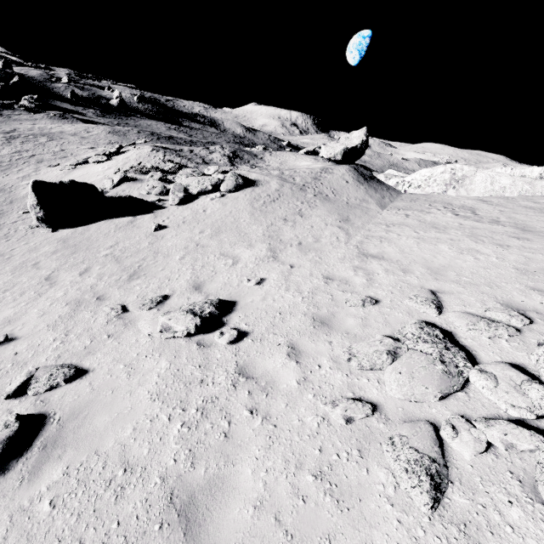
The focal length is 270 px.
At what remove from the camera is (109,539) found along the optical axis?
10.4ft

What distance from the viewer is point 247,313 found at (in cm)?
698

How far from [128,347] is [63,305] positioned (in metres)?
3.38

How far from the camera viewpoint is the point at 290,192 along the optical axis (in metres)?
16.2

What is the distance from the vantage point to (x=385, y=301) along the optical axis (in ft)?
22.4

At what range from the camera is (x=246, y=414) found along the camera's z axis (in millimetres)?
4426

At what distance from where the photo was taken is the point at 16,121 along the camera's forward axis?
38.1 metres

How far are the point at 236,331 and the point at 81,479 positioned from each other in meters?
3.37

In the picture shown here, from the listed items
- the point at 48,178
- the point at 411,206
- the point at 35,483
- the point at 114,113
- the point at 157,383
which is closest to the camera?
the point at 35,483

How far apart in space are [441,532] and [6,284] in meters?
12.9

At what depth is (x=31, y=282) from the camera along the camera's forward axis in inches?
364

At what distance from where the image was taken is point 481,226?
1109 centimetres

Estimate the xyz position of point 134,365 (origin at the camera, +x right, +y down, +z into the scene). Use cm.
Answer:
(-285, 195, 565)

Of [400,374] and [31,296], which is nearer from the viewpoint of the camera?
[400,374]

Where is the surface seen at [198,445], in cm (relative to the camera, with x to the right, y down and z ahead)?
(-109, 259, 405)

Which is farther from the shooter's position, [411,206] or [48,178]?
[48,178]

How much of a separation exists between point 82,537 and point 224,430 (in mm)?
1936

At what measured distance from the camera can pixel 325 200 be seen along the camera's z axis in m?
15.3

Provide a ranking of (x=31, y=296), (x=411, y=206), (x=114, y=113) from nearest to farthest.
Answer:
(x=31, y=296), (x=411, y=206), (x=114, y=113)

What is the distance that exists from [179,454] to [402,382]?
3606mm

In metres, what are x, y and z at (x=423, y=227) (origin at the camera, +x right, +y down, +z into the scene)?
(6.49, -1.91, 11.63)

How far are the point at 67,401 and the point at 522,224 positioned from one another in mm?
15440

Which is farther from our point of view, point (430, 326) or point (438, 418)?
point (430, 326)
